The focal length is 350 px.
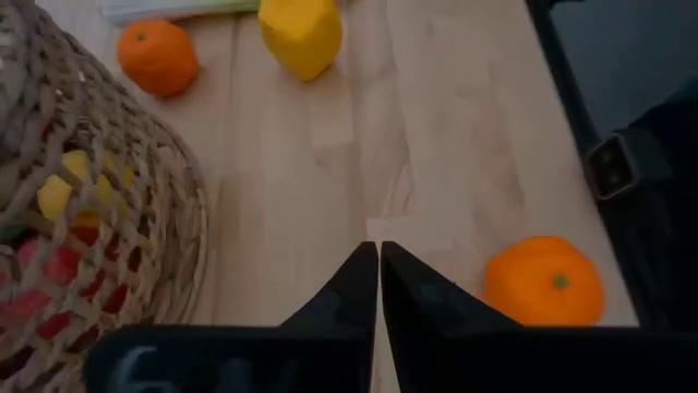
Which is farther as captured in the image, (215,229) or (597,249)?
(215,229)

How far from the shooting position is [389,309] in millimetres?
92

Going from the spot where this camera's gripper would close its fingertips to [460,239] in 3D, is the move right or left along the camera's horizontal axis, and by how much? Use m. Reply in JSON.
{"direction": "right", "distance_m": 0.084}

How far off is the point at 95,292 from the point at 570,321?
287mm

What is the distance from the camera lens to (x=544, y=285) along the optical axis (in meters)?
0.228

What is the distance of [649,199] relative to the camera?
257mm

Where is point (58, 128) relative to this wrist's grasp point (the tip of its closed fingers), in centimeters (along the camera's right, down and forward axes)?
(-15.0, -5.3, 5.7)

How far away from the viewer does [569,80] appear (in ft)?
1.143

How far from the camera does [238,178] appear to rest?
1.138 ft

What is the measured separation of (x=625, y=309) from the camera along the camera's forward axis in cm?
26.9

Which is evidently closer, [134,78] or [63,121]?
[63,121]

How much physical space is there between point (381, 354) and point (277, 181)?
180 mm

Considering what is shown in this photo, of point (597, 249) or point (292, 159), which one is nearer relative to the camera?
point (597, 249)

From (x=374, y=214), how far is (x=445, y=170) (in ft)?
0.255

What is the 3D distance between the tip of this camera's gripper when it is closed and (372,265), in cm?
2.2

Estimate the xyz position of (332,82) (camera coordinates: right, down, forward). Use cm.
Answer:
(-2.1, -12.6, 37.8)

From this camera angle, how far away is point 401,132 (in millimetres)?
347

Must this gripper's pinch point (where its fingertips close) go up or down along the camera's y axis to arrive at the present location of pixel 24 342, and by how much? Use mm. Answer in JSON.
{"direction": "down", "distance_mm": 51}

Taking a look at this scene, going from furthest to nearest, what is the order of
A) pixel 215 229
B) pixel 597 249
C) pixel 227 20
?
pixel 227 20 > pixel 215 229 > pixel 597 249

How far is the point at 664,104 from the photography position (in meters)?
0.328

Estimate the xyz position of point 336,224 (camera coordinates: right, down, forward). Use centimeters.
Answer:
(-1.4, 2.2, 31.9)

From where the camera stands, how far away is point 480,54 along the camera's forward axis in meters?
0.372

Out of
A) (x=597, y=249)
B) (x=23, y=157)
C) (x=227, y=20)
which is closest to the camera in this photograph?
(x=23, y=157)

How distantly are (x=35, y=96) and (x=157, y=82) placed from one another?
23.0 cm

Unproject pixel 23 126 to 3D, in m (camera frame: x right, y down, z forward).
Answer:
(-0.142, -0.032, 0.151)

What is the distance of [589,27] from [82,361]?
0.519 meters

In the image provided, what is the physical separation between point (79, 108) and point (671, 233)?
40.8 cm
